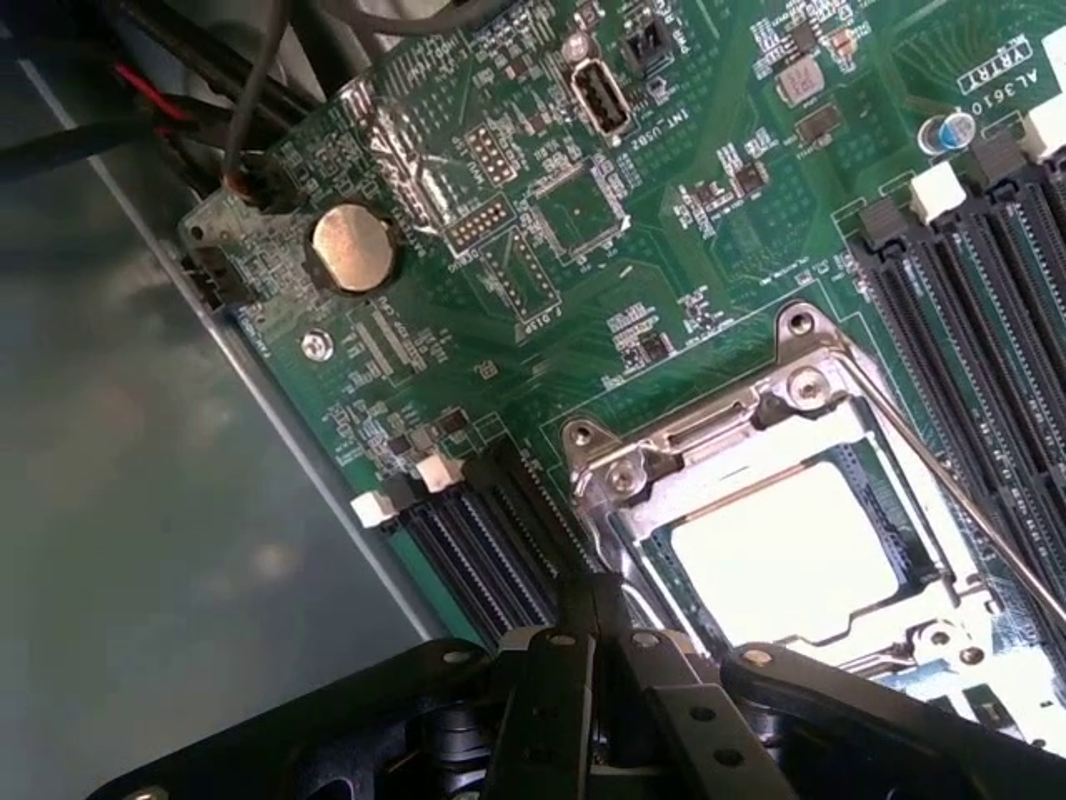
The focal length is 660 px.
Input: how far between the green circuit board @ column 667, row 317 and the thin metal locking lever @ column 978, row 522
I need it in m. Round it.
Output: about 0.08 metres
Input: What does the coin battery measure across in m? Round it.
Output: about 0.02 metres
Input: How far into the scene is the green circuit board, counting from the camera in m? Round it.
Output: about 0.15 metres
